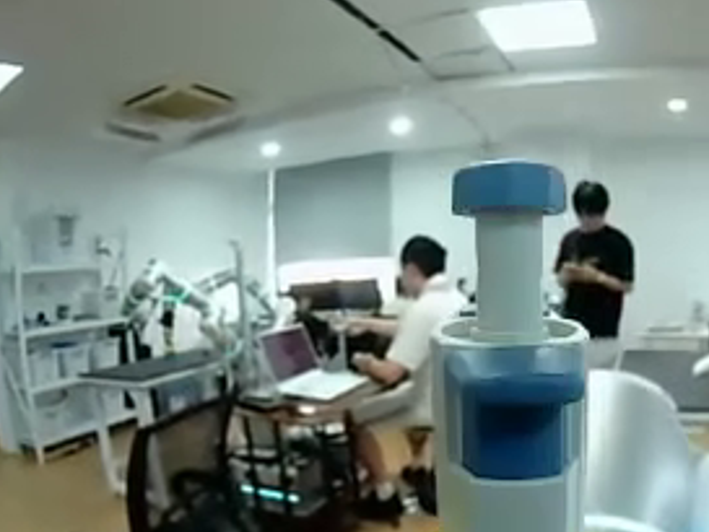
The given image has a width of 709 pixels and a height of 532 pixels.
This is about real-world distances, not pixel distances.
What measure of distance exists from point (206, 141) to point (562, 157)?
10.896 ft

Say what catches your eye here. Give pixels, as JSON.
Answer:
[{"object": "pipette", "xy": [515, 465]}]

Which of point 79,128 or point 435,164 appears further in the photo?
point 435,164

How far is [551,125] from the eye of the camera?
472.3cm

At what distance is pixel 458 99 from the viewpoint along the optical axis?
4080mm

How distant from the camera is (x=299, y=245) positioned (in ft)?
21.077

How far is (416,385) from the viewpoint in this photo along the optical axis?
8.449 feet

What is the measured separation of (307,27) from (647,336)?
290.8cm

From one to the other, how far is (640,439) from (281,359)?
2130 mm

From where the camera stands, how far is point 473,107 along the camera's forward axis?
4270 millimetres

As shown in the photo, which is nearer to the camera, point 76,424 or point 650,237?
point 76,424

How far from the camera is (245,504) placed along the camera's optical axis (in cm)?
148.3

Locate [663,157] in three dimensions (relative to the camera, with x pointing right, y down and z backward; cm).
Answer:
(283.2, -111.5, -455.2)

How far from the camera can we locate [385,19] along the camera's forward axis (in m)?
2.929

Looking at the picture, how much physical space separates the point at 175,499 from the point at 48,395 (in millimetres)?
3397

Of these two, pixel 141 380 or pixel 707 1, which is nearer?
pixel 707 1

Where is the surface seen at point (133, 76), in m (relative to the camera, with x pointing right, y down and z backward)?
(-1.543, -1.272, -3.365)

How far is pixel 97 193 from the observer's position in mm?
4699
